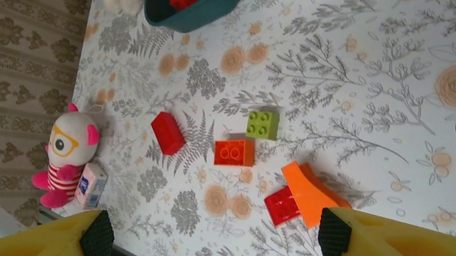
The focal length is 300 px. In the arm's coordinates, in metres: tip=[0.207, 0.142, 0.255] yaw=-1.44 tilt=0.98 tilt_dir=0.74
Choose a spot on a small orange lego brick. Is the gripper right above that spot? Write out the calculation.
Small orange lego brick: at (236, 152)
Where the gripper would land: (391, 207)
Gap right in the image ~ -0.155 m
Gap up in the image ~ 0.067 m
Image right, in the arm's axes = (cos(yaw), sin(yaw)) = (cos(-1.44), sin(-1.44)) = (0.130, -0.991)
Image up, in the arm's axes = (-sin(yaw), cos(yaw)) = (0.991, 0.130)
Move = gap right * image right + gap up * image up = -0.155 * (0.130, -0.991) + 0.067 * (0.991, 0.130) = (0.046, 0.162) m
Goal = tip + move = (0.207, 0.142) + (0.046, 0.162) = (0.253, 0.304) m
Distance to move = sqrt(0.046**2 + 0.162**2) = 0.168 m
Lined up (within 0.02 m)? 0.168 >= 0.02, so no
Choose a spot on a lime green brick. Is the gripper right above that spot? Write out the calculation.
Lime green brick: at (262, 122)
Where the gripper would land: (391, 207)
Gap right in the image ~ -0.114 m
Gap up in the image ~ 0.098 m
Image right, in the arm's axes = (cos(yaw), sin(yaw)) = (cos(-1.44), sin(-1.44)) = (0.130, -0.991)
Image up, in the arm's axes = (-sin(yaw), cos(yaw)) = (0.991, 0.130)
Move = gap right * image right + gap up * image up = -0.114 * (0.130, -0.991) + 0.098 * (0.991, 0.130) = (0.082, 0.126) m
Goal = tip + move = (0.207, 0.142) + (0.082, 0.126) = (0.289, 0.268) m
Distance to move = sqrt(0.082**2 + 0.126**2) = 0.150 m
Lined up (within 0.02 m)? 0.150 >= 0.02, so no
